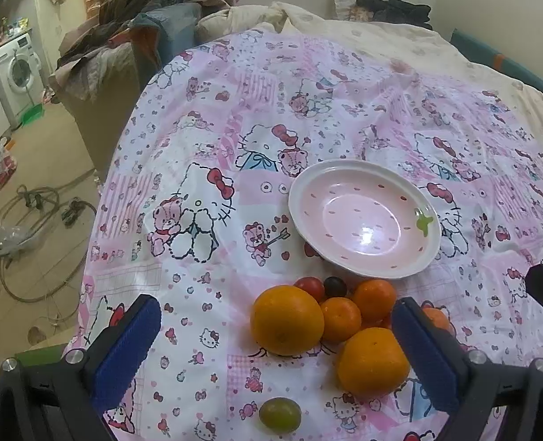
(1) Between the spot at (155, 212) and the spot at (43, 212), which is nearer the lens?
Solution: the spot at (155, 212)
(2) What distance separates the spot at (267, 223) from the spot at (155, 212)?
Solution: approximately 13.3 cm
(3) So how far away from us is the spot at (147, 318) in this picture?
Solution: approximately 9.2 cm
(4) Tell me whether the spot at (251, 172) is closer to the camera than the spot at (110, 418).
Solution: no
(5) Which sits closer to the camera, the spot at (267, 223) or the spot at (344, 293), in this frame?
Solution: the spot at (344, 293)
